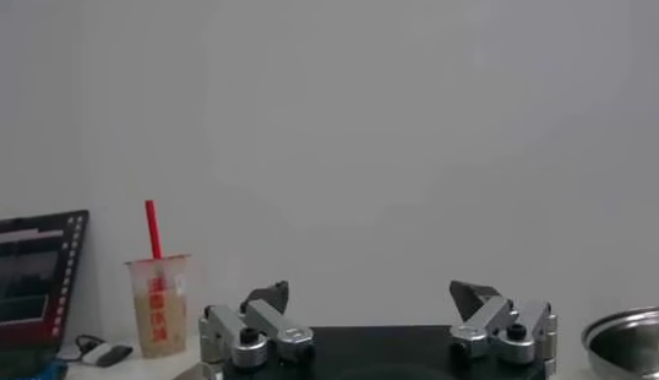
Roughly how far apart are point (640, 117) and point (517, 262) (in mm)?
293

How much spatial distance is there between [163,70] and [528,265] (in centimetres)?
71.1

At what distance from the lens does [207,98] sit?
72.7 centimetres

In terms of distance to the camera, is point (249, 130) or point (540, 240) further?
point (249, 130)

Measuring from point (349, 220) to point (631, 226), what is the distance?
1.431 ft

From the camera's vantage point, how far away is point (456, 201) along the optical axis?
63.8 centimetres

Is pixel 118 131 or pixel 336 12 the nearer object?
pixel 336 12

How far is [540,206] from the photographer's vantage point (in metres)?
0.61

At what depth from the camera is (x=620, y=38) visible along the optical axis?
0.60 metres

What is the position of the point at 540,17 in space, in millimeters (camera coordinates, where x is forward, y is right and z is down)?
(626, 339, -275)

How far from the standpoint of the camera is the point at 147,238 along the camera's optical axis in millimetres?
739

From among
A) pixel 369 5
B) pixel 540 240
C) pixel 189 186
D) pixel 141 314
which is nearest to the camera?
pixel 141 314

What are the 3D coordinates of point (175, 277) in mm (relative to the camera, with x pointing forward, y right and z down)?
(588, -221, 126)

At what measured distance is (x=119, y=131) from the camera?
2.485 feet

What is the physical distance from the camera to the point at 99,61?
77.0 centimetres

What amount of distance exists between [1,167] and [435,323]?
858mm

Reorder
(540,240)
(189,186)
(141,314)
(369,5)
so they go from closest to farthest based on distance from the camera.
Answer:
(141,314)
(540,240)
(369,5)
(189,186)

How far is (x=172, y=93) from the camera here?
29.16 inches

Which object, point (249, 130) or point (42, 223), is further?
point (42, 223)

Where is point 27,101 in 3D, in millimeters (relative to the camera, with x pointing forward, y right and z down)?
(796, -579, -170)

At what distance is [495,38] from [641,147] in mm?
281

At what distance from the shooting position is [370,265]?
659 millimetres

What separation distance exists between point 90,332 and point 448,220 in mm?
673
